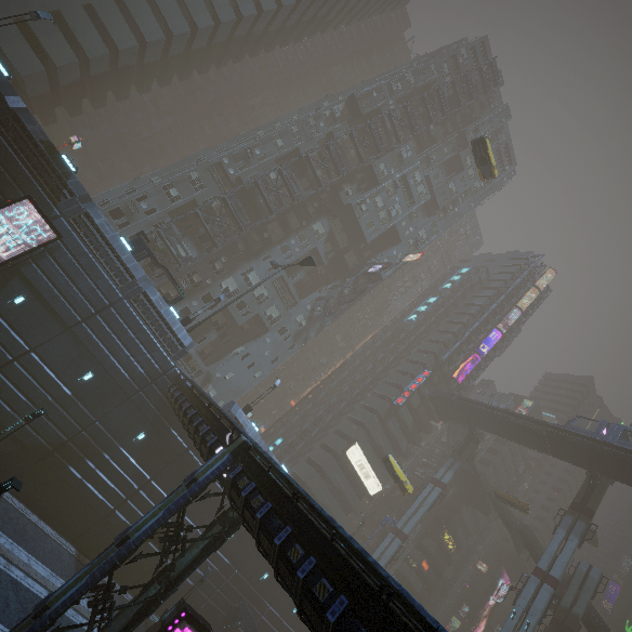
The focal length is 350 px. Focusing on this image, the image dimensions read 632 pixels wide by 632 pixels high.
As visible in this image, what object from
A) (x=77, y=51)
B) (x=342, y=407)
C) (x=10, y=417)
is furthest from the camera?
(x=342, y=407)

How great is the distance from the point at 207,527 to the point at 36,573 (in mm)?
11690

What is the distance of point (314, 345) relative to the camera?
77255mm

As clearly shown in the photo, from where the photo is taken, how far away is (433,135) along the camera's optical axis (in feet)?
192

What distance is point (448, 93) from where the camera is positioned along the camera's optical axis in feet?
194

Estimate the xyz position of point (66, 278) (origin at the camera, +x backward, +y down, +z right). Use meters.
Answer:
(-21.74, -2.32, -15.66)

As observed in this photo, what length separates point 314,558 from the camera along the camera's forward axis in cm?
881

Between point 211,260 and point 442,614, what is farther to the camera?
point 442,614

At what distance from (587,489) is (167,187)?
58379 mm

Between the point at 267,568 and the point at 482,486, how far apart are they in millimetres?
42167

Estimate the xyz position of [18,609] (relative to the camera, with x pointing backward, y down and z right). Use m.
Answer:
(-15.73, 13.63, -13.77)

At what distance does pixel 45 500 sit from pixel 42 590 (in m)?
5.81

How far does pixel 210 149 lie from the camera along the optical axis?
4240 centimetres

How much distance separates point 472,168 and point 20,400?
69486 mm

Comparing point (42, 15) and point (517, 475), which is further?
point (517, 475)

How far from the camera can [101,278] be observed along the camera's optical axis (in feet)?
74.5

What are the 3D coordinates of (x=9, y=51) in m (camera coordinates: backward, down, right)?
(-30.00, -22.60, -26.25)

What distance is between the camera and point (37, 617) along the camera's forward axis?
11.7m

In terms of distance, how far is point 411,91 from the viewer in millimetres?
55136

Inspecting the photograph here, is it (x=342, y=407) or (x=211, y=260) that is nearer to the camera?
(x=211, y=260)

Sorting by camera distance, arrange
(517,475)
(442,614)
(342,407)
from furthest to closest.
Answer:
1. (517,475)
2. (442,614)
3. (342,407)

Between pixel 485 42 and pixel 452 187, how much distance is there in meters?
28.5

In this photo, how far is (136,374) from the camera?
79.5 ft
